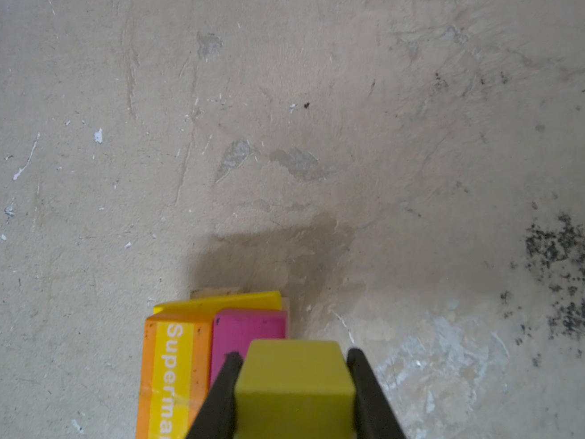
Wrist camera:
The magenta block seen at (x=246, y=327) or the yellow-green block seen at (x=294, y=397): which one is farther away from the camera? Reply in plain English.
The magenta block is farther.
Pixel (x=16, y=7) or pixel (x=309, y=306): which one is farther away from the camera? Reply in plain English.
Pixel (x=16, y=7) is farther.
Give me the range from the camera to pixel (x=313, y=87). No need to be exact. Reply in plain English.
Around 18 cm.
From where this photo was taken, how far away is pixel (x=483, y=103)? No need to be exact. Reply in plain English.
About 17 cm.
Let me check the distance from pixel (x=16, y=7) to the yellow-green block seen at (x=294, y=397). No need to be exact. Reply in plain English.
The distance is about 28 cm.
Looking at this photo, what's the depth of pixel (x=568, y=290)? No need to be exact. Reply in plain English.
Close to 16 cm.
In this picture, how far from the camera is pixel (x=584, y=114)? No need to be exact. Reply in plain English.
16 cm from the camera.
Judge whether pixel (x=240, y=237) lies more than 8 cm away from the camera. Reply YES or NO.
YES.
